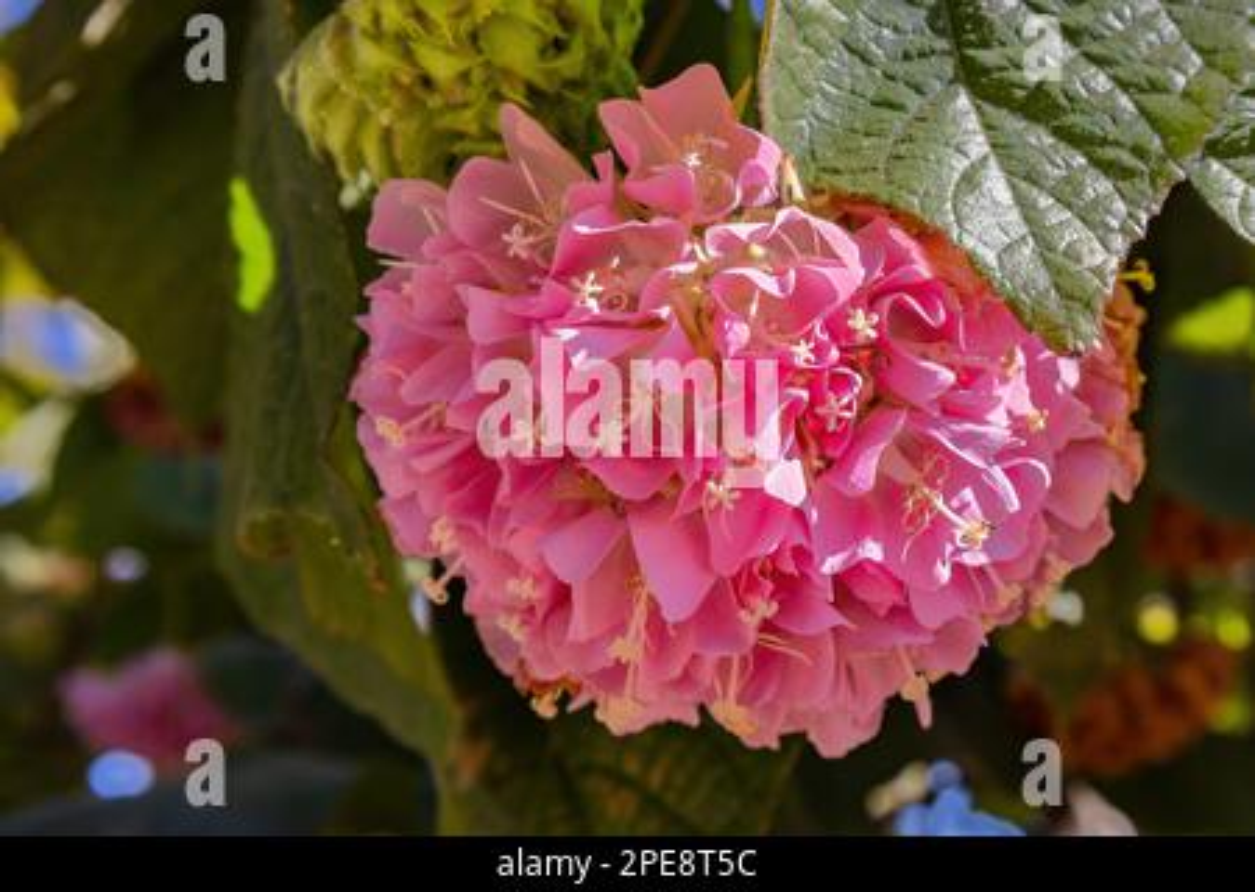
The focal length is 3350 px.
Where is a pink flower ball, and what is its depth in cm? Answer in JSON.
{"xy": [729, 536], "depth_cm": 51.6}
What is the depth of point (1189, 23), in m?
0.521
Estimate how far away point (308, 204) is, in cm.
58.8
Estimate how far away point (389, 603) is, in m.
0.636
